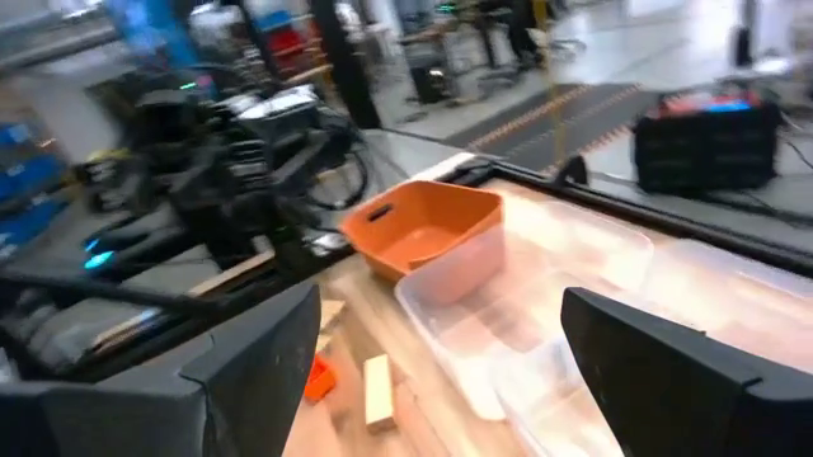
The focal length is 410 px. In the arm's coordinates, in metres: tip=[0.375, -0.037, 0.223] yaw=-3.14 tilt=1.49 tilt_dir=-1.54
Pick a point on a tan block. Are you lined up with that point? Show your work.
Tan block: at (377, 386)
Spot straight below the gripper: below the image
Offset right in the image ≈ -0.119 m
Offset up in the image ≈ 0.195 m
Image right, in the arm's axes = (cos(yaw), sin(yaw)) = (cos(-3.14), sin(-3.14)) = (-1.000, -0.002)
Image up, in the arm's axes = (-sin(yaw), cos(yaw)) = (0.002, -1.000)
Move = offset right × image right + offset up × image up = -0.119 × (-1.000, -0.002) + 0.195 × (0.002, -1.000) = (0.119, -0.195) m
Target = tip + move = (0.375, -0.037) + (0.119, -0.195) = (0.494, -0.232) m
Distance to move = √(0.119² + (-0.195)²) = 0.228 m
Lined up (within 0.02 m)? 0.228 ≥ 0.02, so no
